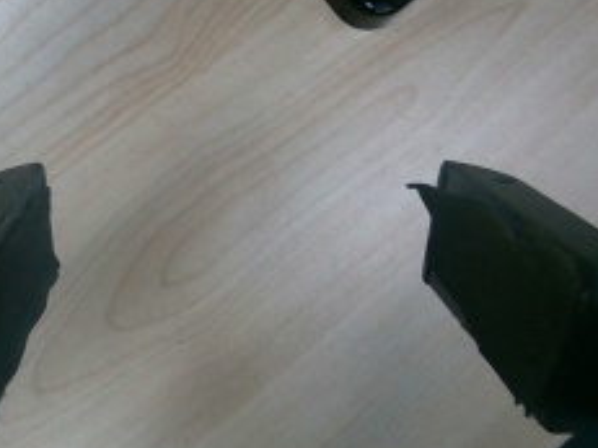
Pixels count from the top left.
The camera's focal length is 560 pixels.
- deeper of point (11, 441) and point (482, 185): point (11, 441)
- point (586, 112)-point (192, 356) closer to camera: point (192, 356)
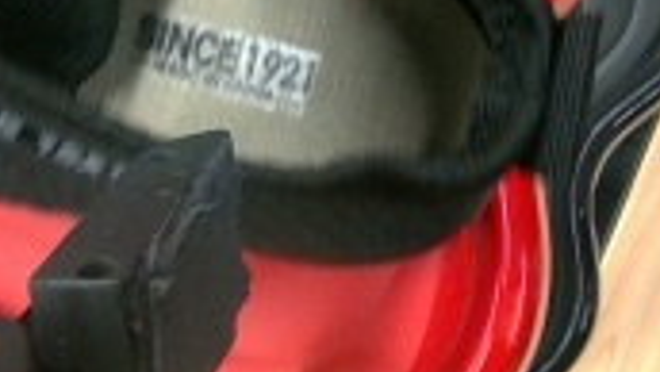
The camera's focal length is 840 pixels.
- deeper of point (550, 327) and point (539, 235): point (550, 327)
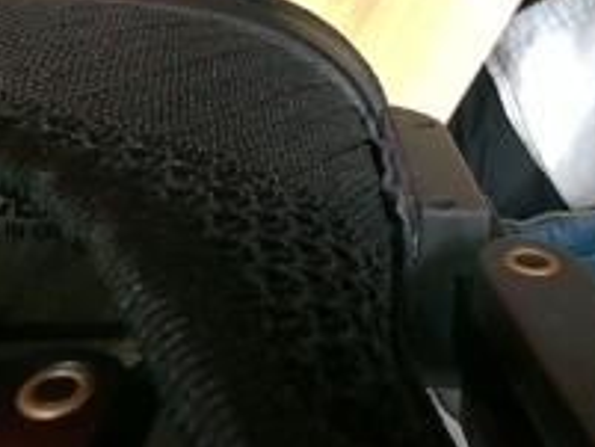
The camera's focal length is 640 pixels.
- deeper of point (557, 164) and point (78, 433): point (557, 164)
